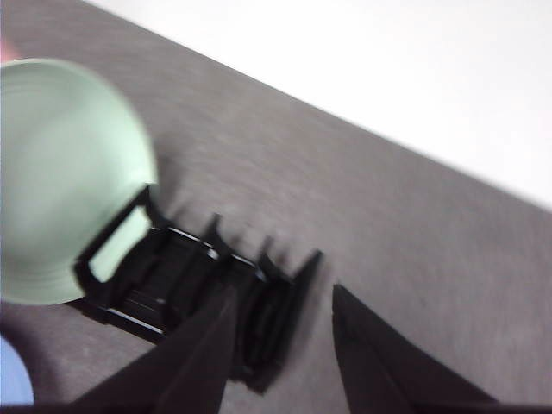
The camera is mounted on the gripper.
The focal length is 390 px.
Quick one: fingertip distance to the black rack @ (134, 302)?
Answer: 28.5 centimeters
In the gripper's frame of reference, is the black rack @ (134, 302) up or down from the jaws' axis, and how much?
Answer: down: 14.4 centimeters
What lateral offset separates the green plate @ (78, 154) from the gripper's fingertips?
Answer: left: 19.5 centimeters
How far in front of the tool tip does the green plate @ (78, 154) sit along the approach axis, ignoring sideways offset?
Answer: 26.0 centimeters
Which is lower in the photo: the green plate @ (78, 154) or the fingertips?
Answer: the fingertips
